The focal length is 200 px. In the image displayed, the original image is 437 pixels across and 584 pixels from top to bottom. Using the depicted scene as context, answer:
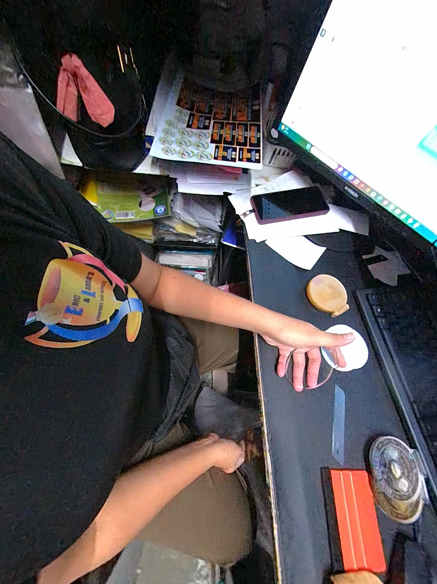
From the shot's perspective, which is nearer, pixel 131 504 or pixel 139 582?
pixel 131 504

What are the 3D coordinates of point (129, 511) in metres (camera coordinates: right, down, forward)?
(-0.127, 0.314, 0.289)

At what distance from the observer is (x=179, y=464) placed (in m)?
0.363

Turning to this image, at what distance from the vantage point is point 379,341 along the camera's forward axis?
378 mm

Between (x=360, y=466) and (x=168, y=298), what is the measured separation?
0.382 m

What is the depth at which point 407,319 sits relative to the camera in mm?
385

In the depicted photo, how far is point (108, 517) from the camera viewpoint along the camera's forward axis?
0.272m

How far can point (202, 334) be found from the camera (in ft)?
1.656

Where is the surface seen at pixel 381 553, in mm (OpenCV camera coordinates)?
(209, 334, 259)

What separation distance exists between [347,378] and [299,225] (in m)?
0.320

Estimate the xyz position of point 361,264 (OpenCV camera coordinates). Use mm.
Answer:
(321, -61, 453)

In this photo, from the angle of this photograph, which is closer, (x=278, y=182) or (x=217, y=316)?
(x=217, y=316)

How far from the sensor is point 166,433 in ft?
1.233

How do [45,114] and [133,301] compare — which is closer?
[133,301]

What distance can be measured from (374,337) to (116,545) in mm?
509

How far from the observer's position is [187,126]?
0.448m

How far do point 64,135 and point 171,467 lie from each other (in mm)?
693

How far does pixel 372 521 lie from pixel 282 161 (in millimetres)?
691

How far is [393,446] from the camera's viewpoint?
0.304 metres

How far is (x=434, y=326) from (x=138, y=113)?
2.325ft

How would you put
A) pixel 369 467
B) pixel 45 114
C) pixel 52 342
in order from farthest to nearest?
pixel 45 114 > pixel 369 467 > pixel 52 342

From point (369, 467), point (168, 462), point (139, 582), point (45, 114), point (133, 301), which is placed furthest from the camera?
point (139, 582)

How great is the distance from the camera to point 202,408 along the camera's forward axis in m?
0.660
